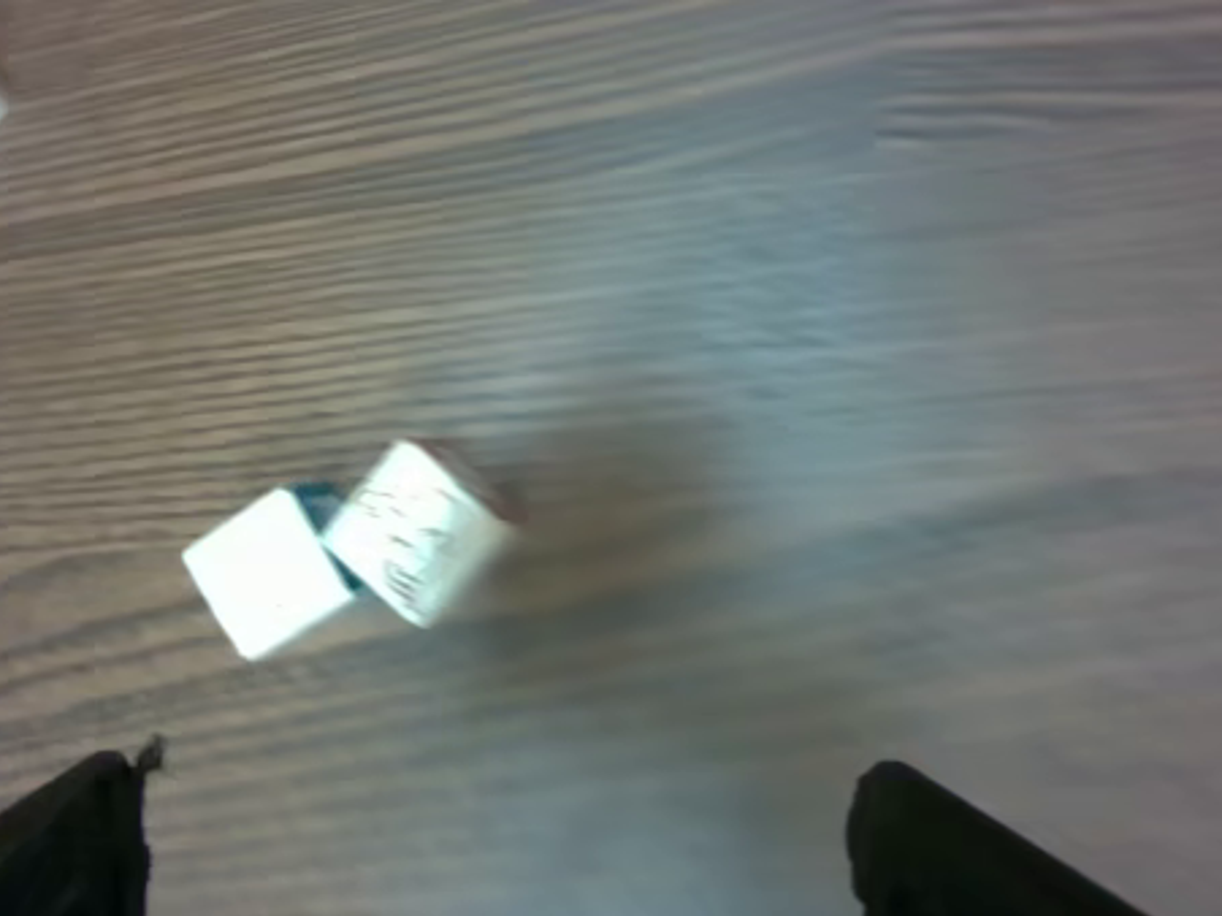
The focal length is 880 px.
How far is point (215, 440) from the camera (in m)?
0.230
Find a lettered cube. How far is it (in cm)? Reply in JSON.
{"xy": [424, 527], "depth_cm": 19.0}
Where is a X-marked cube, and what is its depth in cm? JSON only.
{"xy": [266, 573], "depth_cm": 19.6}
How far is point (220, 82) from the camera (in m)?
0.227
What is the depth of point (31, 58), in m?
0.236
